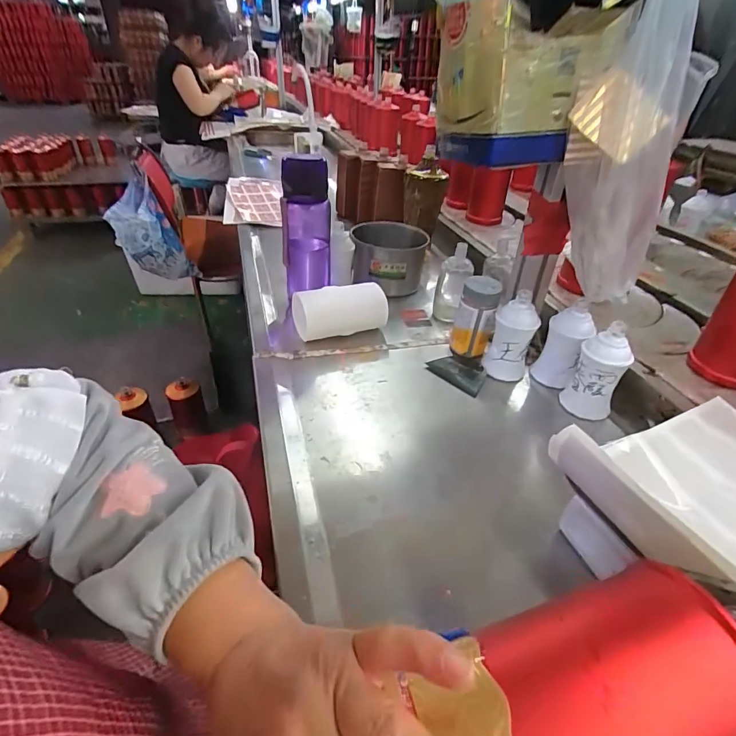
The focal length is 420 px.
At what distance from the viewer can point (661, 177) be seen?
0.415 meters

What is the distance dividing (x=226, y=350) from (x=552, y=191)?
157.5cm

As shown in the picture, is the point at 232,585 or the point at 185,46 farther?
the point at 185,46

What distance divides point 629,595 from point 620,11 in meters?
0.460

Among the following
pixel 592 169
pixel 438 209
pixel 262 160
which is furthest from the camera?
pixel 262 160

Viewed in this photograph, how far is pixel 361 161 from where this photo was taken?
0.990 metres

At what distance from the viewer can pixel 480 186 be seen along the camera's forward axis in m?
1.033

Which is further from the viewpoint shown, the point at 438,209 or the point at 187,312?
the point at 187,312

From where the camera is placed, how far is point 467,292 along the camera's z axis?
0.576m

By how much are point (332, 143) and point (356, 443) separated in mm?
1799

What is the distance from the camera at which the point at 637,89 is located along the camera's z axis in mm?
393

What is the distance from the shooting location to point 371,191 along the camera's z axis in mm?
1015

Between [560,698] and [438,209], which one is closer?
[560,698]

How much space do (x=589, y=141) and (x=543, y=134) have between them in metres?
0.049

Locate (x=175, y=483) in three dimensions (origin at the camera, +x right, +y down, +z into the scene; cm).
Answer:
(-12.7, 7.6, 28.0)

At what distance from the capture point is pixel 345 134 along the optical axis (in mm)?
1871

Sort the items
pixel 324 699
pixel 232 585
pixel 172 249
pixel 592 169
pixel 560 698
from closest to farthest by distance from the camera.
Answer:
pixel 324 699 < pixel 560 698 < pixel 232 585 < pixel 592 169 < pixel 172 249

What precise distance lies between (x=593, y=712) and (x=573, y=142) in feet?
1.514

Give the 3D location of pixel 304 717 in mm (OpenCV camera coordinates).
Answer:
(-25, 136, 165)

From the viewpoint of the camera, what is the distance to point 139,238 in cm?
117.7

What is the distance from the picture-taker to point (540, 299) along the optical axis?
0.620 m

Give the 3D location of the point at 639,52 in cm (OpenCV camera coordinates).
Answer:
(25.1, -29.1, 39.2)

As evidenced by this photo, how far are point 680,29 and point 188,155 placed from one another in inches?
90.17
